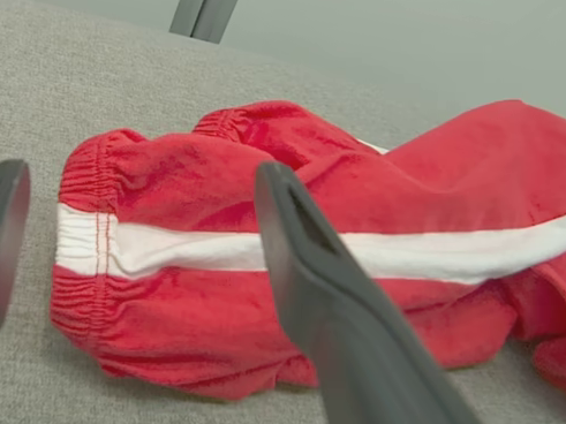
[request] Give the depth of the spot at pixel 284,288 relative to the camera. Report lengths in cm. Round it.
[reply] 9 centimeters
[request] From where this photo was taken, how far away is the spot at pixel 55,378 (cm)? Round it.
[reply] 18 centimeters
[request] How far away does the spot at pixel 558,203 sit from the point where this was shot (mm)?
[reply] 301 millimeters
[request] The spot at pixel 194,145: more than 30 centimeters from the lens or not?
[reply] No
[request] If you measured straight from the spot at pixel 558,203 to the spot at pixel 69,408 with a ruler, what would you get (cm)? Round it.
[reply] 24 centimeters
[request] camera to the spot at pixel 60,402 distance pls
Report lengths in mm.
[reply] 177 millimeters
